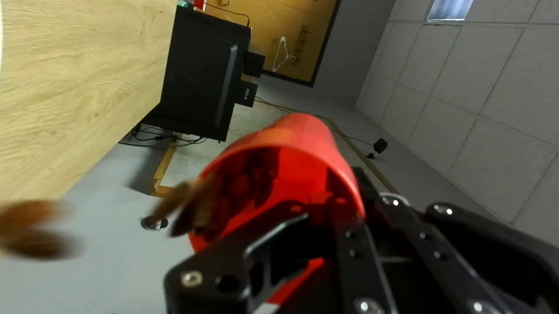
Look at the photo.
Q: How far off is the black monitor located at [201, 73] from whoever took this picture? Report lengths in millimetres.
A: Around 906 mm.
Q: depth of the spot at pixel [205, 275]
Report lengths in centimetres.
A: Maybe 8.6 cm.
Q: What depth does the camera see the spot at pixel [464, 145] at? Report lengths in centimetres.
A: That's 185.1 cm.
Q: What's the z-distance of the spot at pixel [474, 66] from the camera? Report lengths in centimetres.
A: Looks like 188.4 cm.
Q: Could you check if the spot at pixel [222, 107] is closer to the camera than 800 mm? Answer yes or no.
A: No
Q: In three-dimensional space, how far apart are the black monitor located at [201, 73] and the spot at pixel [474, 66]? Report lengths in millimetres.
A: Roughly 1702 mm.
